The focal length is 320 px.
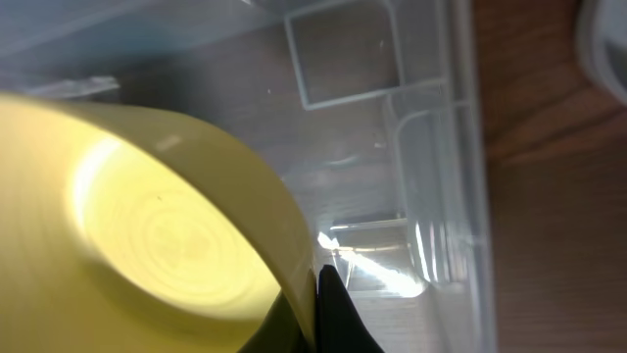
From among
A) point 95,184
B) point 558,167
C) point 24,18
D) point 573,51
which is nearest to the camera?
point 95,184

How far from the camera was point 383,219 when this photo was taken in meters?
0.260

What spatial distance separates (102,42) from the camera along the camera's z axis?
0.884 ft

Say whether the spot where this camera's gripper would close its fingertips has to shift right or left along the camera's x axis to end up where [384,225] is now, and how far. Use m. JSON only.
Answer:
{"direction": "right", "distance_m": 0.061}

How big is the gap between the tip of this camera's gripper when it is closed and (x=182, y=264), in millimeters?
57

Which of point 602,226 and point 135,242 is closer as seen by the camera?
point 135,242

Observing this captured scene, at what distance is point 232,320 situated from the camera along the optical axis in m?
0.127

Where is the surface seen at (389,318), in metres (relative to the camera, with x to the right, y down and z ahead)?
(0.072, 0.130, 0.289)

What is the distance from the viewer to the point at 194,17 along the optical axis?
24.5 centimetres

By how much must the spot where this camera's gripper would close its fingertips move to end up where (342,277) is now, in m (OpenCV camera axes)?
(0.029, 0.057, 0.191)

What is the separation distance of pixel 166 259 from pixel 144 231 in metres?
0.014

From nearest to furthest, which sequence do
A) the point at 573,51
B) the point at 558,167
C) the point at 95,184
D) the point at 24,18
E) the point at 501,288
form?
the point at 95,184
the point at 573,51
the point at 558,167
the point at 501,288
the point at 24,18

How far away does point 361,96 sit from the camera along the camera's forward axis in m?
0.234

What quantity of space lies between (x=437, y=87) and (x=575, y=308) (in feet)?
0.675

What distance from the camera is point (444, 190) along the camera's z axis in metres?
0.243

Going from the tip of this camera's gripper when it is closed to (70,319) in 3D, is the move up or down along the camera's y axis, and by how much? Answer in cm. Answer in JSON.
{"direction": "down", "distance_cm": 2.1}

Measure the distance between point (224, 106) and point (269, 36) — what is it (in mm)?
66

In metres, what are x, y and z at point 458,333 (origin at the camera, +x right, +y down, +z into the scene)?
(0.130, 0.140, 0.278)

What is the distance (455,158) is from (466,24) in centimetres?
9.1

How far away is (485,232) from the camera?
9.68 inches

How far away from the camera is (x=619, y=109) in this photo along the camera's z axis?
20.3 centimetres

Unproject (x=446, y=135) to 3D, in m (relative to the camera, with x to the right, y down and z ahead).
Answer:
(0.099, -0.029, 0.231)

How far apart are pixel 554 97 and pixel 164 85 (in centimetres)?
29.4

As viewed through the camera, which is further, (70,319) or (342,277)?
(342,277)

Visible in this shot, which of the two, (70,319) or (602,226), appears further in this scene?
(602,226)

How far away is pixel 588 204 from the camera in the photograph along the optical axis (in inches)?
8.80

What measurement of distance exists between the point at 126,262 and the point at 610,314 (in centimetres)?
33.4
